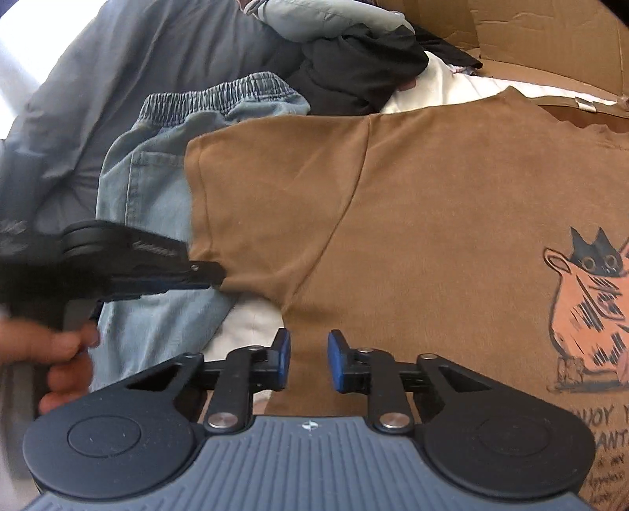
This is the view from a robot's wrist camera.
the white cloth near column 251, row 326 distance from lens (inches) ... 9.0
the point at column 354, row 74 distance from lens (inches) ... 11.8
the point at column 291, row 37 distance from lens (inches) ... 14.3
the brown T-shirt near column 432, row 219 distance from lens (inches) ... 8.0
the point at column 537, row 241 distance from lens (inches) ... 6.2
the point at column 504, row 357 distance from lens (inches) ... 5.3
